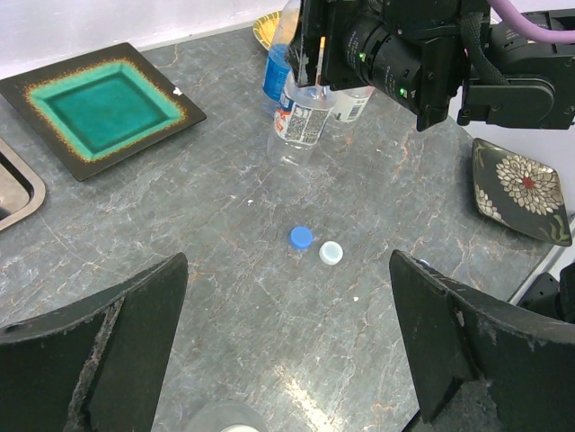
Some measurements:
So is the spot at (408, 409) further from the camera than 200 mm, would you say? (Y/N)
Y
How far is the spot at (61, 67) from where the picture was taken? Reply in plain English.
Maybe 527 mm.
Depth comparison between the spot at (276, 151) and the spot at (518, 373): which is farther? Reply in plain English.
The spot at (276, 151) is more distant.
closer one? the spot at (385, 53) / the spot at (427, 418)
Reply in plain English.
The spot at (427, 418), by the look of it.
